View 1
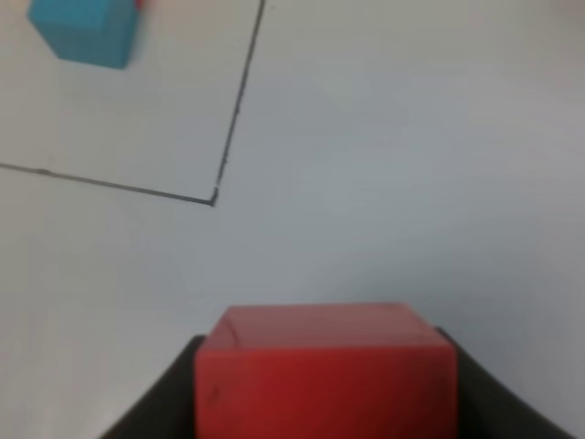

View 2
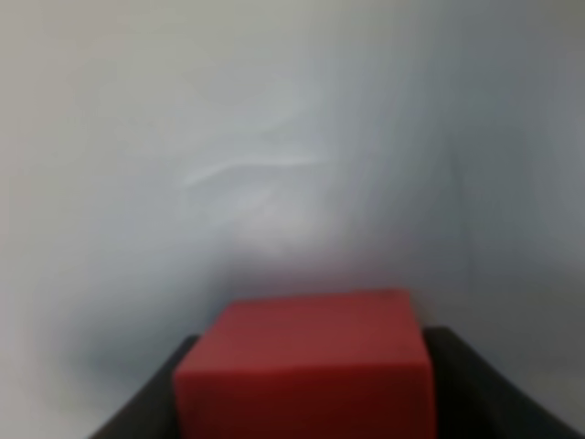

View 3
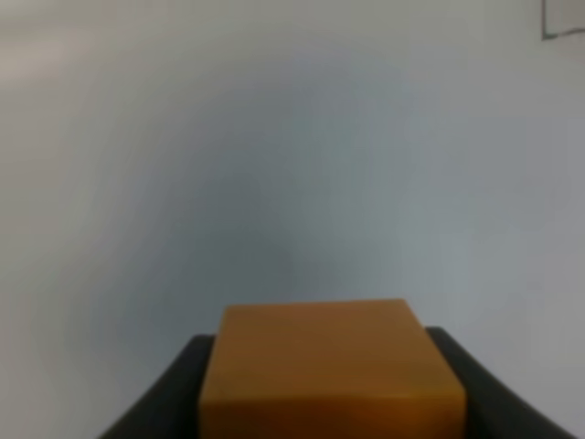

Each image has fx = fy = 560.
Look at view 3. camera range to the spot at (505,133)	31.6 centimeters.
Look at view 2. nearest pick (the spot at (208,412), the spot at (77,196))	The spot at (208,412).
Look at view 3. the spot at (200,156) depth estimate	25.4 centimeters.
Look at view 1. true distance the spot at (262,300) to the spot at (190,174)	8.3 centimeters.
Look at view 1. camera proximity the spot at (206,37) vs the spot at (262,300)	The spot at (262,300).
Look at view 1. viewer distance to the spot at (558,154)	32.0 centimeters.
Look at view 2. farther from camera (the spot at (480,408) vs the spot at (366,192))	The spot at (366,192).
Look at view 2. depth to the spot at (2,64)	13.1 centimeters.
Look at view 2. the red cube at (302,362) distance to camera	9.9 centimeters.
